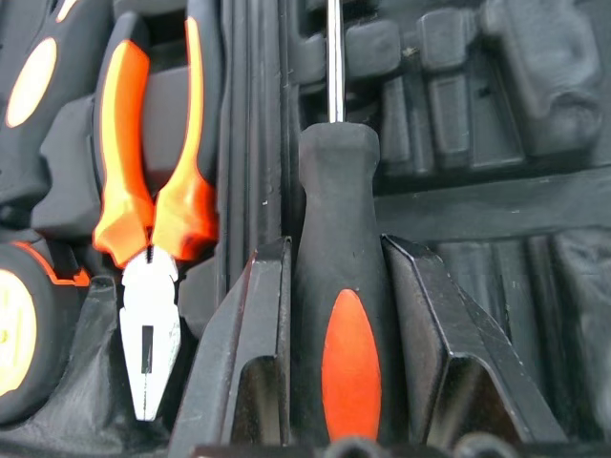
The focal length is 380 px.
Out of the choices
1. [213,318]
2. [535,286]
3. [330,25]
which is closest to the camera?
[213,318]

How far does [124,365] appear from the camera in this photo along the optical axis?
0.117 m

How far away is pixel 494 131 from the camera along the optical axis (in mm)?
105

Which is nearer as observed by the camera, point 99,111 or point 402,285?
point 402,285

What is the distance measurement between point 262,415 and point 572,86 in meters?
0.110

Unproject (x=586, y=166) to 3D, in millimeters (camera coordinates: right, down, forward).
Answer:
(77, -18, 102)

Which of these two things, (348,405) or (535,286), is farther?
(535,286)

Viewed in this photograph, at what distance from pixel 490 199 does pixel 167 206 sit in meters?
0.096

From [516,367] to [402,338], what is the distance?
0.074ft

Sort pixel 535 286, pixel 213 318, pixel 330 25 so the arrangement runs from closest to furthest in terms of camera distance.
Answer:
pixel 213 318
pixel 535 286
pixel 330 25

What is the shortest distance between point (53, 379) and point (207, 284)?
6.0 cm

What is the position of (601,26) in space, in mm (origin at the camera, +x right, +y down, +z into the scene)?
(79, -55, 99)

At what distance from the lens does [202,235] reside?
117mm

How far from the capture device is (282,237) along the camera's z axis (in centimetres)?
10.6

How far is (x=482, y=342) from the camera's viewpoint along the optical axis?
0.060 m

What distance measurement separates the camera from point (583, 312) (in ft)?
0.285

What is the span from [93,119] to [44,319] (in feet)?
0.235

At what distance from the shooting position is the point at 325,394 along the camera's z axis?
70 millimetres

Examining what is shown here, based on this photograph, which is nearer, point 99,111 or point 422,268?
point 422,268

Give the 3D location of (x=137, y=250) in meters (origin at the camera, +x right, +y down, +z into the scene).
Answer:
(-0.053, 0.006, 0.119)

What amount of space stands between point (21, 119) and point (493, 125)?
168mm

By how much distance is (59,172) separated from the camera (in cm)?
13.6

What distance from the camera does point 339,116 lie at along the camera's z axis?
110 mm
